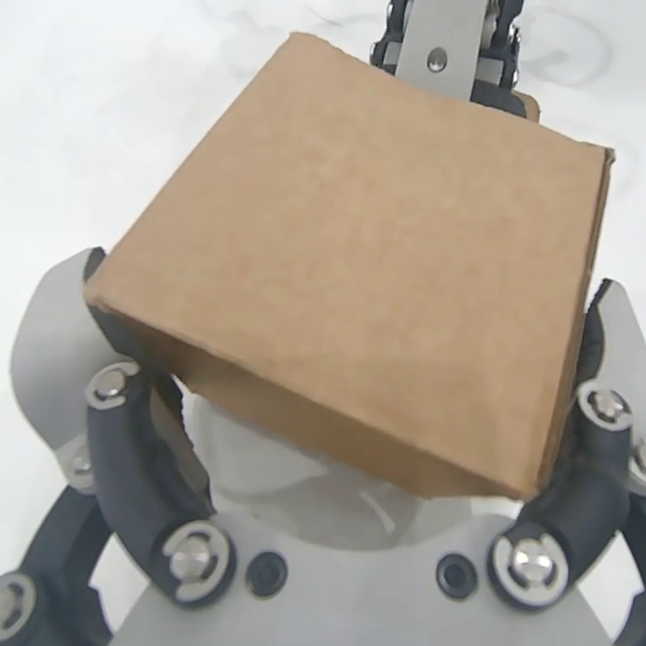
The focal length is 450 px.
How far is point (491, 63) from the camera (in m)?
0.13
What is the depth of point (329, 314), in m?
0.08
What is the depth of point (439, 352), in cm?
8.4
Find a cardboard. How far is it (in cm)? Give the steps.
Pixel: (366, 264)
Endpoints: (163, 188), (577, 347)
Span in pixels = sqrt((577 - 163)^2 + (347 - 188)^2) = 443 px
Actual span: about 8.9 cm
Distance from the camera = focal length * actual span / span in pixels = 450 * 8.9 / 443 = 9.0 cm
